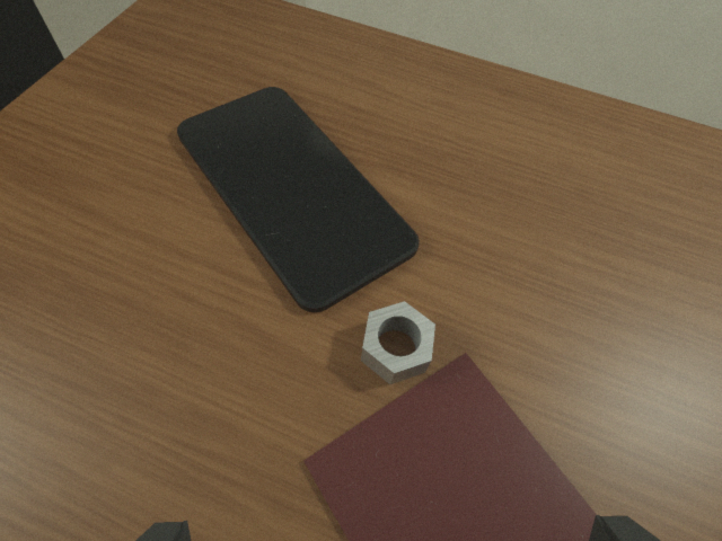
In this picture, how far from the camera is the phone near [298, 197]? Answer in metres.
Maybe 0.273 m.
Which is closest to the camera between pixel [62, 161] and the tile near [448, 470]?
The tile near [448, 470] is closer.
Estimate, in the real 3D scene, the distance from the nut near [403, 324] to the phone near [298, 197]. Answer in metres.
They're about 0.097 m apart.
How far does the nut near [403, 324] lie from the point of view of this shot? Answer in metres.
Its depth is about 0.234 m.
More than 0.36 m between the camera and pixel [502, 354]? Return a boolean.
false
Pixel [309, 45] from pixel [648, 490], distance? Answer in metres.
Straight line: 0.349 m.
